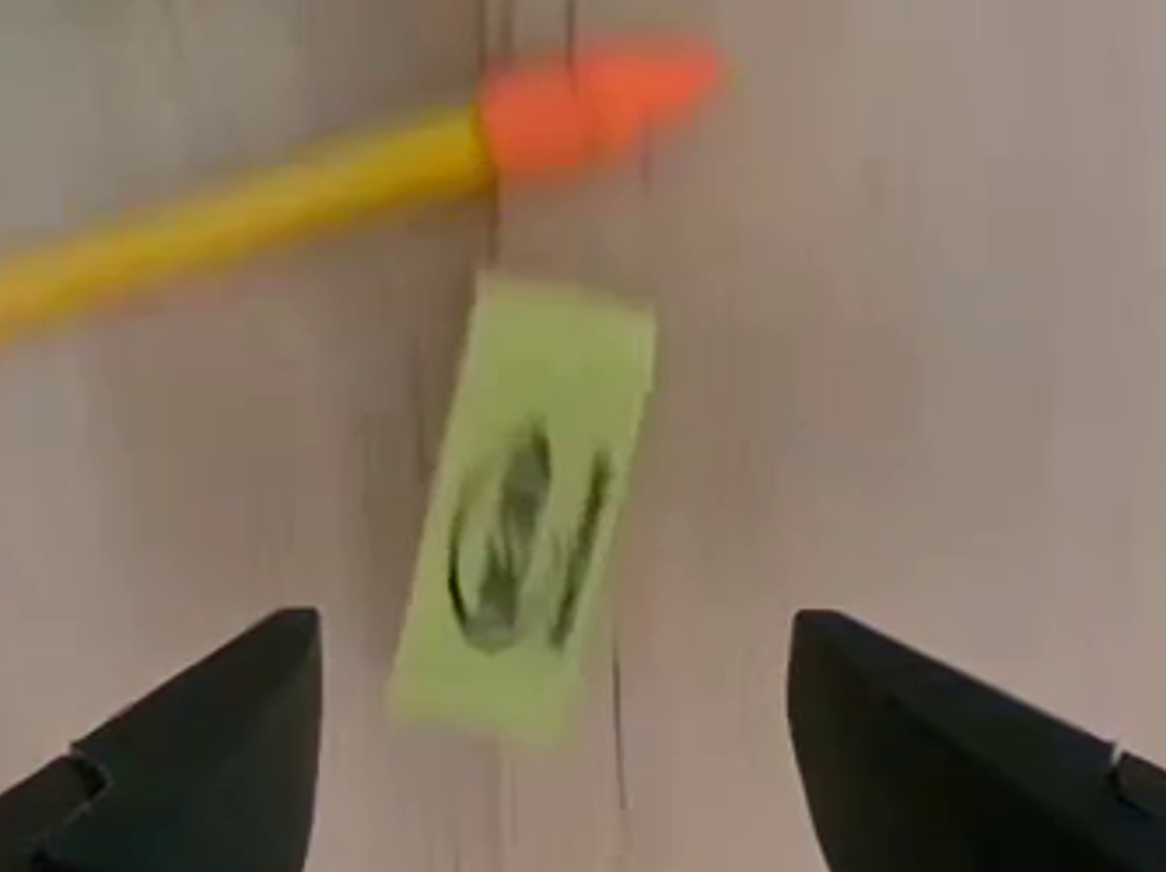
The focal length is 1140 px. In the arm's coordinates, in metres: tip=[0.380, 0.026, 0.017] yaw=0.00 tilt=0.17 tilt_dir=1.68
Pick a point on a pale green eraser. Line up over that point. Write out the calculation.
Pale green eraser: pixel (526, 509)
Spot straight below the gripper: (555, 597)
Error right in the picture ≈ -0.003 m
Error up in the picture ≈ 0.010 m
Picture right, in the arm's axes = (cos(yaw), sin(yaw)) = (cos(0.00), sin(0.00)) = (1.000, 0.000)
Picture up, in the arm's axes = (-sin(yaw), cos(yaw)) = (0.000, 1.000)
Move = error right × picture right + error up × picture up = -0.003 × (1.000, 0.000) + 0.010 × (0.000, 1.000) = (-0.003, 0.010) m
New position = tip + move = (0.380, 0.026) + (-0.003, 0.010) = (0.377, 0.036) m
Length of the move = √((-0.003)² + 0.010²) = 0.010 m
Lined up already (within 0.02 m)? 0.010 < 0.02, so yes
